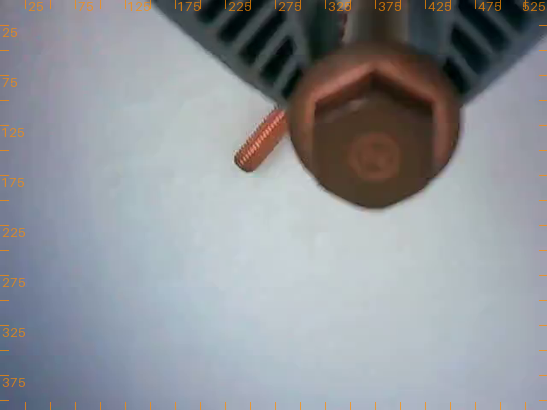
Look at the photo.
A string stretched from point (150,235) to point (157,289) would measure 4.5 cm.
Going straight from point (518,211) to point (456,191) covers 4.9 cm.
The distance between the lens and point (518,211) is 31.1 cm.
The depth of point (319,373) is 28.1 cm.
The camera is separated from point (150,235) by 31.8 cm.
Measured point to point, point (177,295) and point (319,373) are 12.1 cm apart.
